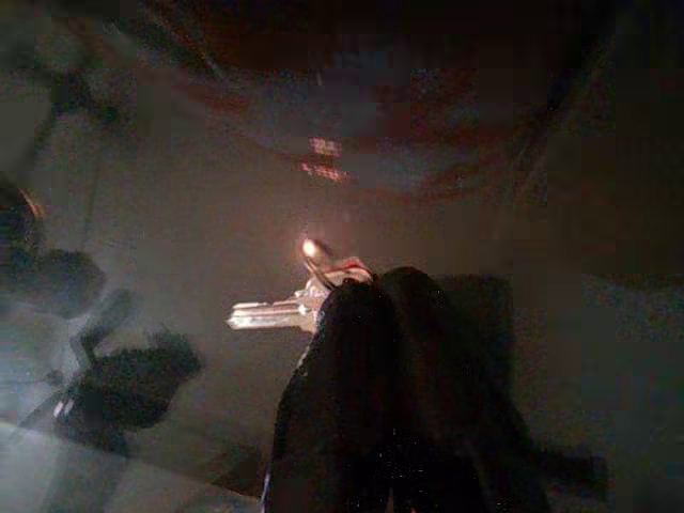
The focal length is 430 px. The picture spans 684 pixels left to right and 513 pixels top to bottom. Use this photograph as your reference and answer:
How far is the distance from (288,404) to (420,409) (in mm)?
20

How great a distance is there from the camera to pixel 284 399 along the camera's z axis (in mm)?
68

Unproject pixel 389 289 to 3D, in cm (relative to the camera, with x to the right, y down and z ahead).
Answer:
(1.0, 0.8, 8.9)

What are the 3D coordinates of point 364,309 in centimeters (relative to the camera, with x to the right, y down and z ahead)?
(0.4, 1.1, 8.1)

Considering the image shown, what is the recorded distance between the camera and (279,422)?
2.57 inches

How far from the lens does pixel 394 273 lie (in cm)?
9.7

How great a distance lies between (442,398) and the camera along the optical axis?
6.1cm

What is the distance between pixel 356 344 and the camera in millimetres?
68

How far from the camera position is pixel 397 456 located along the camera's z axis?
62 millimetres

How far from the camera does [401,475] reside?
2.43 inches

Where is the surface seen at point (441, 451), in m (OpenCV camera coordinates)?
(0.013, 0.026, 0.056)

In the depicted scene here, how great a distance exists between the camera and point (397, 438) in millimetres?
62

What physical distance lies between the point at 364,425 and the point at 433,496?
0.01 meters

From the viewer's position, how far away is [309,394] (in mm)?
63
